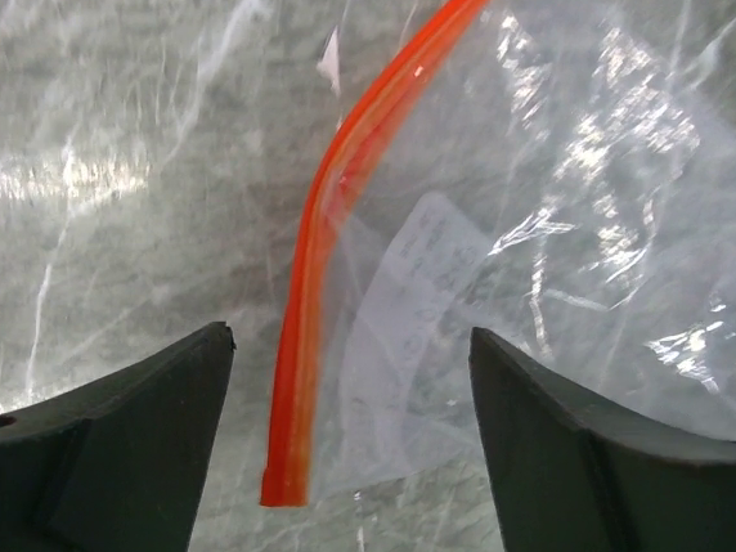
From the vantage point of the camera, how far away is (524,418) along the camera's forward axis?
9.9 centimetres

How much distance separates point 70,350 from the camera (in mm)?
200

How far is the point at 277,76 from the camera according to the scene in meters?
0.21

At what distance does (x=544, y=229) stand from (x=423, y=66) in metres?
0.11

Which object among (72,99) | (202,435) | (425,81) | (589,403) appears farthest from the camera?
(425,81)

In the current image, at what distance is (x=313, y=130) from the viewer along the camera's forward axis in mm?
221

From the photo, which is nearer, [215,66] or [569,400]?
[569,400]

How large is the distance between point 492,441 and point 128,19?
0.648 ft

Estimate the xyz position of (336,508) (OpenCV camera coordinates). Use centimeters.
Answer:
(-1.6, 11.6, 24.9)

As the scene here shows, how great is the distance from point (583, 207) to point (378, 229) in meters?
0.12

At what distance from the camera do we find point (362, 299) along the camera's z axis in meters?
0.24

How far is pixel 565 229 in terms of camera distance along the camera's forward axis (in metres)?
0.27

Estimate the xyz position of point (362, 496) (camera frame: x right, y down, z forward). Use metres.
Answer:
(-0.003, 0.111, 0.253)

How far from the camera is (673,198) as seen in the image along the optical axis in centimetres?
29.7

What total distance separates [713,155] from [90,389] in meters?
0.35

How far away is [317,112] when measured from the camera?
0.22 meters

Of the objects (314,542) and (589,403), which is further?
(314,542)

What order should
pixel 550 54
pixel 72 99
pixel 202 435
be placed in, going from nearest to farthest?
pixel 202 435, pixel 72 99, pixel 550 54

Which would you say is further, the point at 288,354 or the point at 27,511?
the point at 288,354

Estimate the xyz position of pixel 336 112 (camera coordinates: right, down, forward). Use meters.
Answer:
(-0.014, -0.072, 0.223)

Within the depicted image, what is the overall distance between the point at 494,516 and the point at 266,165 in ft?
0.74

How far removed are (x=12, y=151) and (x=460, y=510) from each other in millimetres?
268

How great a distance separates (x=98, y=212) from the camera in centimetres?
19.7
